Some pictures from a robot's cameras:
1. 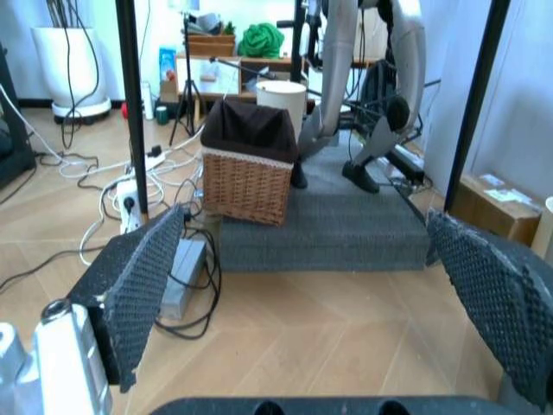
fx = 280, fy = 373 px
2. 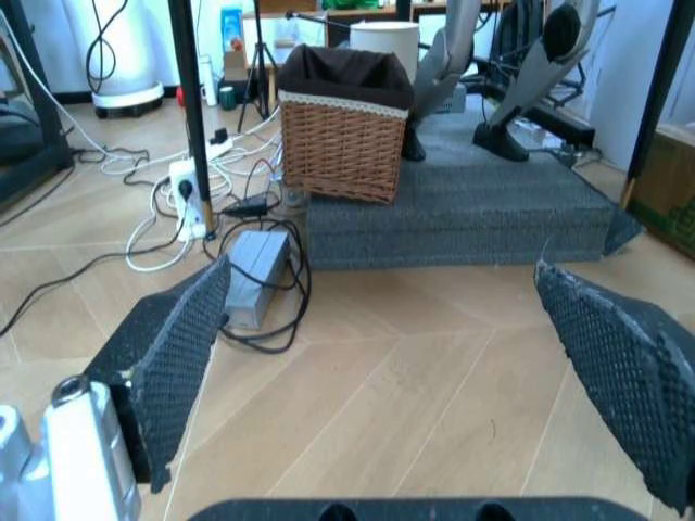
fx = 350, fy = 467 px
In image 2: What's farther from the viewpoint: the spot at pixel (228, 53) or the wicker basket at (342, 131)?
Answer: the spot at pixel (228, 53)
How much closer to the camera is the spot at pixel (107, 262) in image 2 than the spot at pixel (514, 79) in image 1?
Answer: 6.0 inches
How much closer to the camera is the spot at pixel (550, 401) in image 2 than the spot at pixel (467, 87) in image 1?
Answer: 29.2 inches
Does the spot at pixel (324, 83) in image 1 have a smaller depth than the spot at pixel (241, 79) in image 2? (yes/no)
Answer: yes
